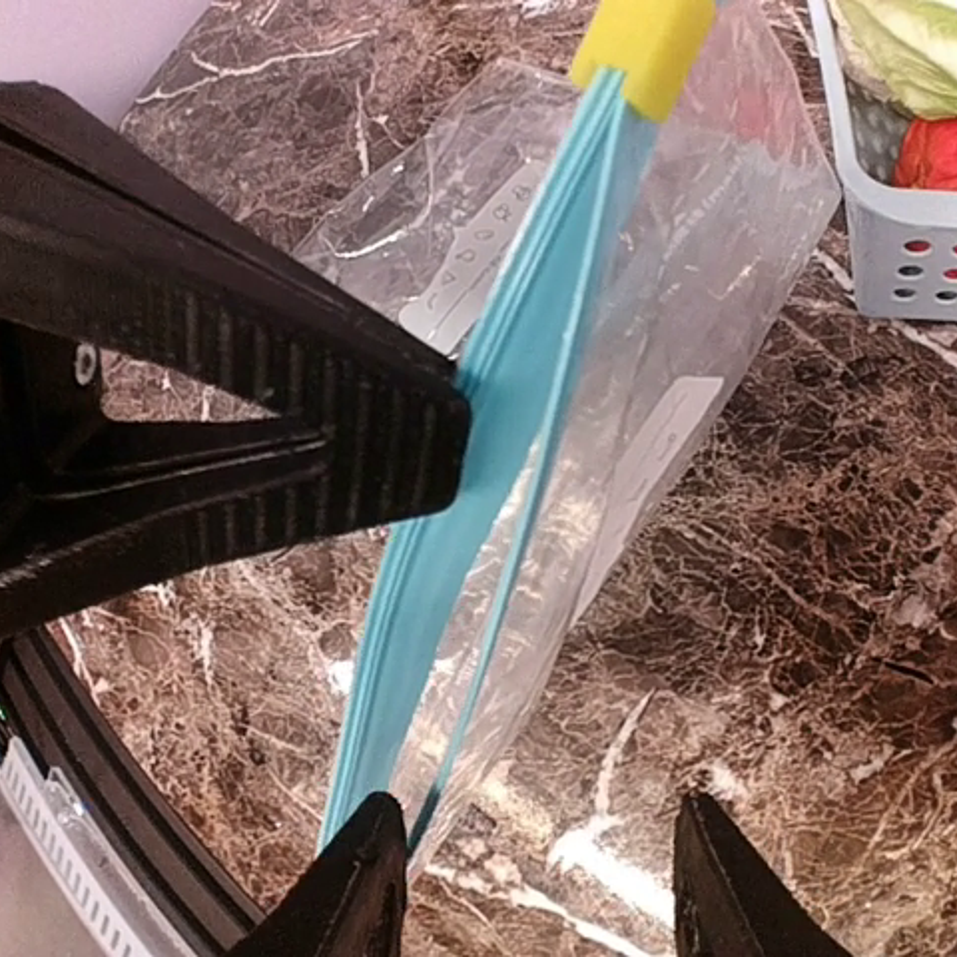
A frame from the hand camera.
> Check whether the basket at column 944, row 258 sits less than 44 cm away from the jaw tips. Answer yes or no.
Yes.
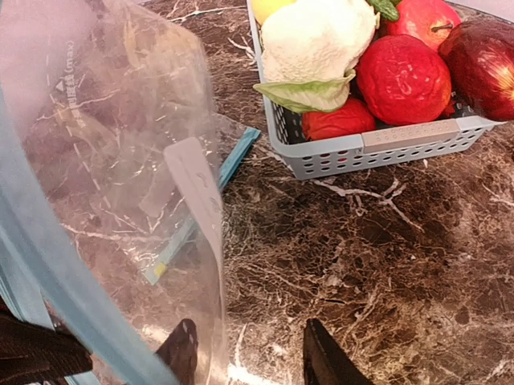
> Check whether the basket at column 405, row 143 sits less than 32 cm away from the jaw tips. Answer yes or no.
Yes.
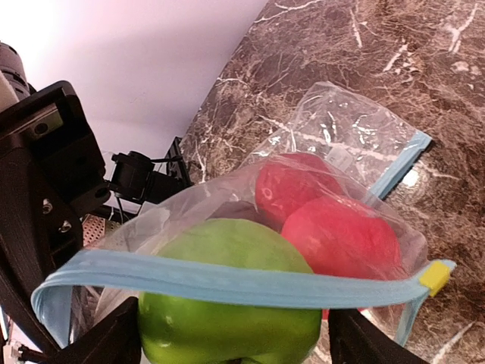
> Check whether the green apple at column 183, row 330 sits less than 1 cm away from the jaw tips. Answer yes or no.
No.
